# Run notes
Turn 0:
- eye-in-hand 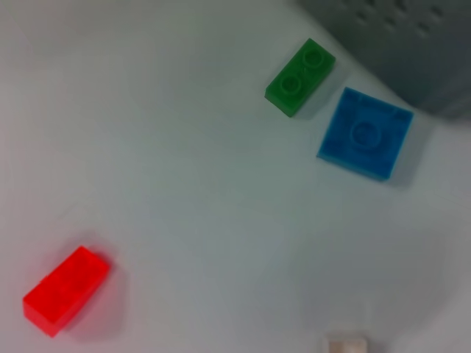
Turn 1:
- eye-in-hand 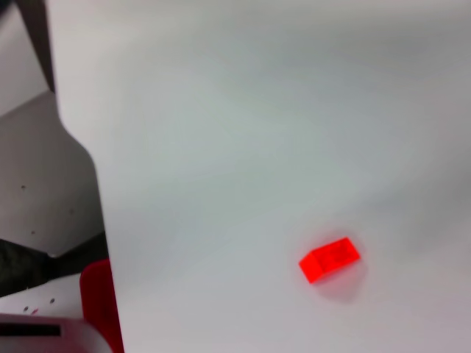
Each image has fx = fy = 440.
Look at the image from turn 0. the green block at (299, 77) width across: 2 centimetres.
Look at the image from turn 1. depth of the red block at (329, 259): 27 centimetres.
